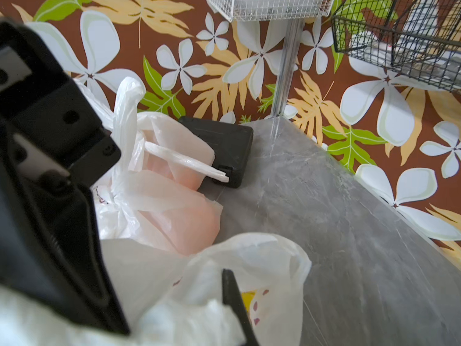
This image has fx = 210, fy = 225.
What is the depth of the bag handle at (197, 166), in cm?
37.3
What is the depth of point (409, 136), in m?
0.44
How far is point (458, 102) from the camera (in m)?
0.36
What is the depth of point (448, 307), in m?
0.33
